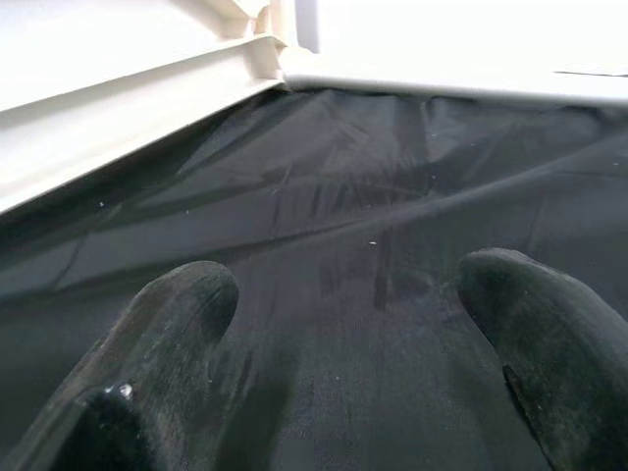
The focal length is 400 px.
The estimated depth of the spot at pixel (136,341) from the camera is 63 mm.
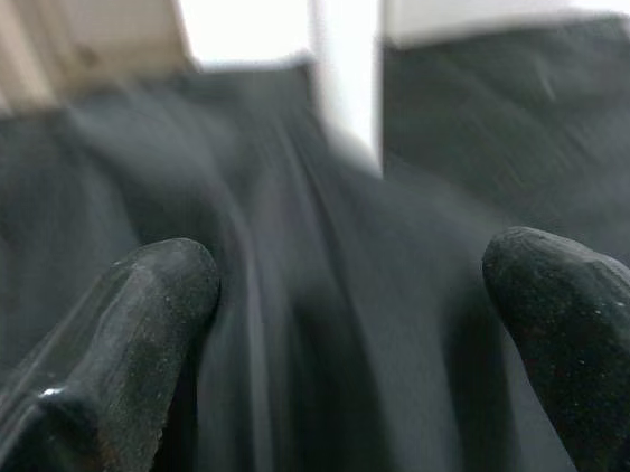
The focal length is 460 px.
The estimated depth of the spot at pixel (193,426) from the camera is 86 mm.
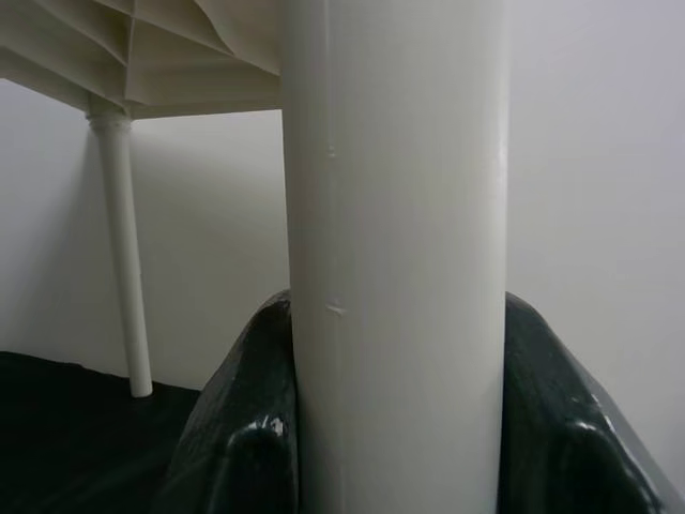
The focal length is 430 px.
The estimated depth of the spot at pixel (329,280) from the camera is 62 mm.
